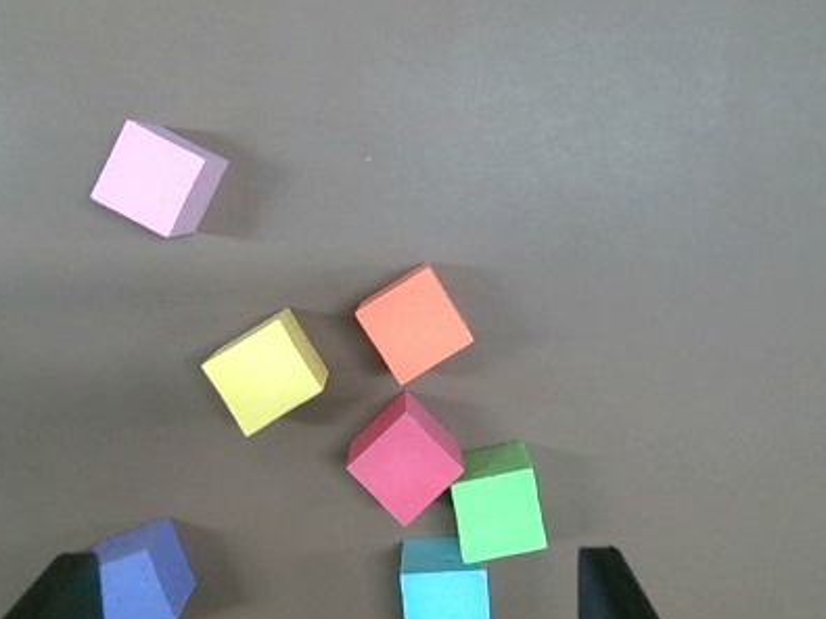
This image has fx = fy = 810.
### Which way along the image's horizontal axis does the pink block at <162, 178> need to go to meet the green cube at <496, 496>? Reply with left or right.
right

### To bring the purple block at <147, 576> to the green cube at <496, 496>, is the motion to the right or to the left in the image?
right

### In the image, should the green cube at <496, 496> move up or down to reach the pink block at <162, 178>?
up

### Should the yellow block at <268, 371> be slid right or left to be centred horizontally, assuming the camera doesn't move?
right

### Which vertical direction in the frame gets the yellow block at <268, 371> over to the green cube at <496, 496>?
down

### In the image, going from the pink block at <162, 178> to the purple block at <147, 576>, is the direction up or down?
down

